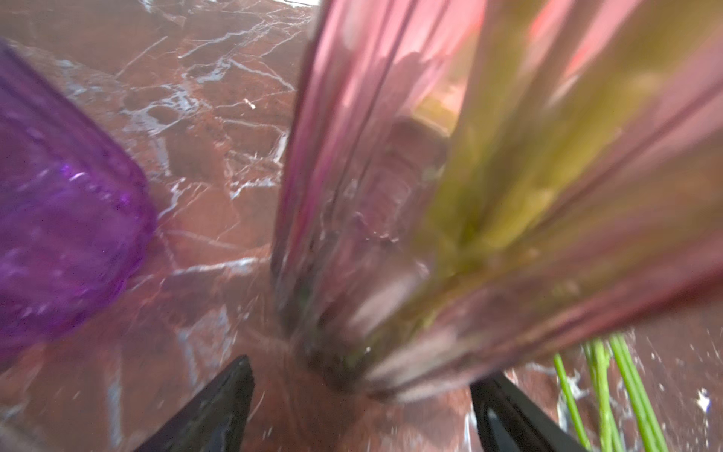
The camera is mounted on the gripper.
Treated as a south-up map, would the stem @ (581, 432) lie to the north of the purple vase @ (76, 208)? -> yes
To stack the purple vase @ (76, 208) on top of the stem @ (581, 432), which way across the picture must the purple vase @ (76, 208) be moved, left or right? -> right
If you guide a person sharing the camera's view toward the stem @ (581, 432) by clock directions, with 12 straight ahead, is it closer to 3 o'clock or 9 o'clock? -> 3 o'clock
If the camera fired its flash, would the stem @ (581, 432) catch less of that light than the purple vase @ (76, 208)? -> yes
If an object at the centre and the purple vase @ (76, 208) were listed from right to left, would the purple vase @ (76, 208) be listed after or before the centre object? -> after
